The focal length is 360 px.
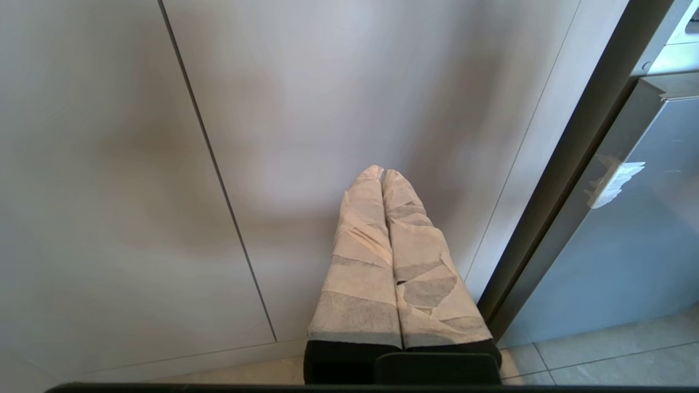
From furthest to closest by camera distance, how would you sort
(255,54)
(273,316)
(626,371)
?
(626,371), (273,316), (255,54)

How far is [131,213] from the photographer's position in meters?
0.511

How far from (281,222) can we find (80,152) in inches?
10.97

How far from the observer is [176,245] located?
1.880 feet

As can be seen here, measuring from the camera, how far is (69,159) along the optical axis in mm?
432

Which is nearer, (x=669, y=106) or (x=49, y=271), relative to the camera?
(x=669, y=106)

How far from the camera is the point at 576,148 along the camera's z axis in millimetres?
579

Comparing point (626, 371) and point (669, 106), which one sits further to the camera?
point (626, 371)

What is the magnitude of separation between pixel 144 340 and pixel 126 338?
0.037 metres

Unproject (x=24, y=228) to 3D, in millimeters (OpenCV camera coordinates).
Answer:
(-440, 40, 491)

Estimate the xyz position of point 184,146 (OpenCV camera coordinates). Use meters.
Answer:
(-0.204, -0.067, 0.450)

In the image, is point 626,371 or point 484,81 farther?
point 626,371

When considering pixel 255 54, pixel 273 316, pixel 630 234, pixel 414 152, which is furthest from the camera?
pixel 273 316

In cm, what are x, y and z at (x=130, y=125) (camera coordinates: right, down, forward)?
(-25.1, -8.6, 41.6)

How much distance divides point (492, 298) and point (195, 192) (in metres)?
0.760

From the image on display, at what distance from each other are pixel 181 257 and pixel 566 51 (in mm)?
641

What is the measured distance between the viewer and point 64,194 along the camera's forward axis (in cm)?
46.6

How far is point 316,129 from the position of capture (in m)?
0.468

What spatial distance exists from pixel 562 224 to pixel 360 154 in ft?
1.316

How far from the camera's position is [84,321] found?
0.674 meters

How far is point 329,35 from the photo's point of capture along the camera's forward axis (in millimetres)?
388

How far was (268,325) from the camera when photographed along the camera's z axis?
82.1 cm

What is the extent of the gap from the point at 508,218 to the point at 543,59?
12.80 inches
